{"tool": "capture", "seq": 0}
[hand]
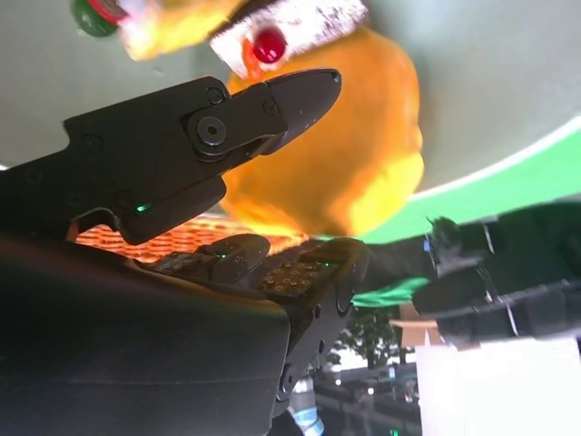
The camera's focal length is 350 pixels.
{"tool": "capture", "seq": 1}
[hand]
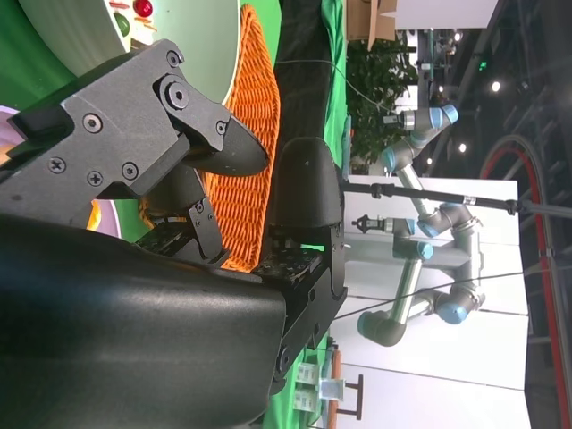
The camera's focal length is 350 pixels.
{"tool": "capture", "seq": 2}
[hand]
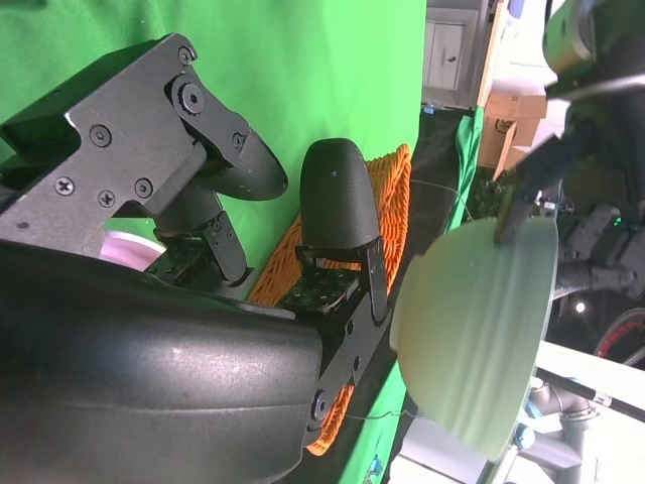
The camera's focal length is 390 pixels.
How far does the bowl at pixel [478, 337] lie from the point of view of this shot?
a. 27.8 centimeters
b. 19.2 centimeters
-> a.
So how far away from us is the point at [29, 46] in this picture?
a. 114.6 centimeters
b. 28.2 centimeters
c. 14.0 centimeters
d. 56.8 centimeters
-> c.
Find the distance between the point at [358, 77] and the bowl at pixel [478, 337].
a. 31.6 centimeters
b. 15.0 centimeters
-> a.
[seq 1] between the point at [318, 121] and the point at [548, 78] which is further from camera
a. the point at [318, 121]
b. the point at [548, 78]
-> b.
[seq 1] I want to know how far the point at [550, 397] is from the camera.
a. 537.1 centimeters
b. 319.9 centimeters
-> b.
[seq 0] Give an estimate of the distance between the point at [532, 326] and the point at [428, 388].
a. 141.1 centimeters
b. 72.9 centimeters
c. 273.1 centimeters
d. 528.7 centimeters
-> c.
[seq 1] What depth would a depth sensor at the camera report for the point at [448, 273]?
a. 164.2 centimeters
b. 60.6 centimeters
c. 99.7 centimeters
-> a.
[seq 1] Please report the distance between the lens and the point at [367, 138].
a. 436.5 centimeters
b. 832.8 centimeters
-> a.
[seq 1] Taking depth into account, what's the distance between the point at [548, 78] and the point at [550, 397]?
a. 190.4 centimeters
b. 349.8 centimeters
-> b.
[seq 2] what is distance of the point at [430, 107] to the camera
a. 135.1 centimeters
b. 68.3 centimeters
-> a.
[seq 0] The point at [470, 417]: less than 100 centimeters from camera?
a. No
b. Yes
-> a.
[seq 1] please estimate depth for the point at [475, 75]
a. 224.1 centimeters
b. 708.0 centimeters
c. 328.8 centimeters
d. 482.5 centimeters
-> d.
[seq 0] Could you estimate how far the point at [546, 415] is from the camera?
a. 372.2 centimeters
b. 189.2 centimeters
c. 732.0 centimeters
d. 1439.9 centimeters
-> b.
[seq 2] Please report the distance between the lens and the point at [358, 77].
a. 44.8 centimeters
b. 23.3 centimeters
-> a.
